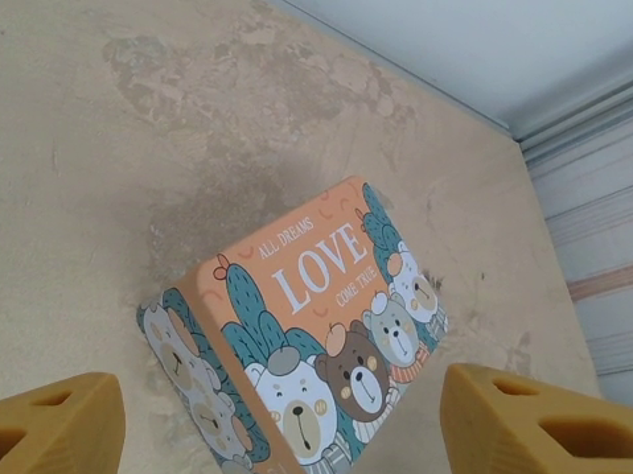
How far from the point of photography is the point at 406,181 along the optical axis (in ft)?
1.826

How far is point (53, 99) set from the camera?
306 mm

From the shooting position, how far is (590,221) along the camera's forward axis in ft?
2.639

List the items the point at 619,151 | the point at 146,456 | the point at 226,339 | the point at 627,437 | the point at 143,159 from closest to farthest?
the point at 627,437, the point at 226,339, the point at 146,456, the point at 143,159, the point at 619,151

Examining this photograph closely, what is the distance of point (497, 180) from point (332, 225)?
0.462 m

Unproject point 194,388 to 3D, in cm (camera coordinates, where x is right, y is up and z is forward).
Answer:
(-6.7, -8.3, 28.3)

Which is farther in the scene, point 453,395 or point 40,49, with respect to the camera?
point 40,49

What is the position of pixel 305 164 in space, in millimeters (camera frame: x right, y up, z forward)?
(-10, 64, 453)

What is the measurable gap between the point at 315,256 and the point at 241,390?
9.1 cm

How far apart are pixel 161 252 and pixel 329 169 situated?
0.201 metres

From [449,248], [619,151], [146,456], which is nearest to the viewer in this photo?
[146,456]

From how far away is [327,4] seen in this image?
63.7 centimetres

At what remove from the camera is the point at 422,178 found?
0.584 metres

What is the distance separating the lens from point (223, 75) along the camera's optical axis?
42.2cm

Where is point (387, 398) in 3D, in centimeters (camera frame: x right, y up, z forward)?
(4.1, -9.3, 31.0)

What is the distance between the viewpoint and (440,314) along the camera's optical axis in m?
0.377

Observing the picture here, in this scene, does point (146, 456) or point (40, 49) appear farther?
point (40, 49)

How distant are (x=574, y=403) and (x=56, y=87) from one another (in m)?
0.330

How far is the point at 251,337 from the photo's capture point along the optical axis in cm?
25.7

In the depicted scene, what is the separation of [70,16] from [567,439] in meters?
0.379

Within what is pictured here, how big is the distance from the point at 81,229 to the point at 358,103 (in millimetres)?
349

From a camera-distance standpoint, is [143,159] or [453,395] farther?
[143,159]

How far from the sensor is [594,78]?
0.825m
